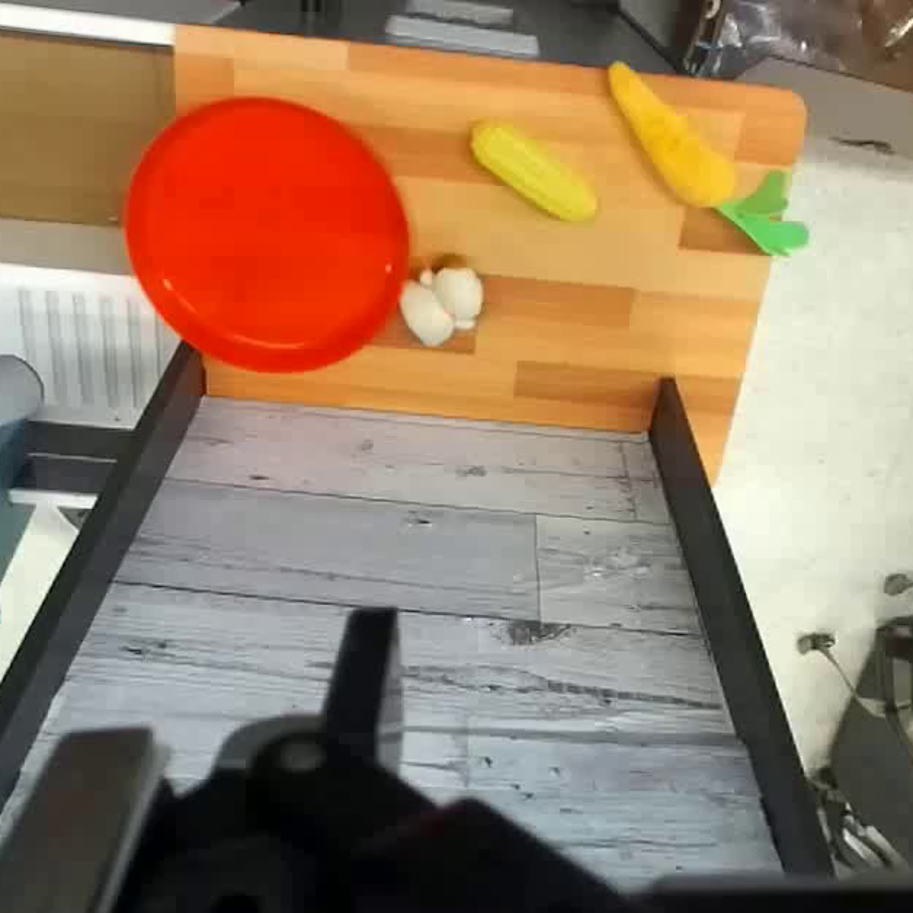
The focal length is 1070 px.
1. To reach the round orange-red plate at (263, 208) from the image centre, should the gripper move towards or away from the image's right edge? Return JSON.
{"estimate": "away from"}
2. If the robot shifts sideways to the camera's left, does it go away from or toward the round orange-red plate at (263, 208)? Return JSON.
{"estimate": "toward"}
